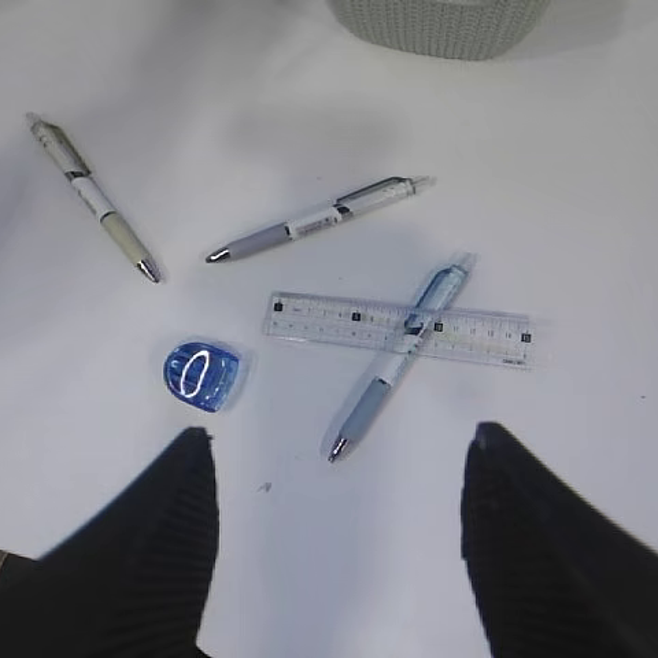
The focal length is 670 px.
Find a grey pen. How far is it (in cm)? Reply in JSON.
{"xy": [51, 136], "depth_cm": 44.3}
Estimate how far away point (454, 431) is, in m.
0.391
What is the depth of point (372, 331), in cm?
40.4
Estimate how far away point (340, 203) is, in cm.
42.0
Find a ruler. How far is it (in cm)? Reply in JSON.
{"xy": [480, 336], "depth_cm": 39.7}
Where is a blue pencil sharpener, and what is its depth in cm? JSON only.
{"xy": [199, 370], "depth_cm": 39.1}
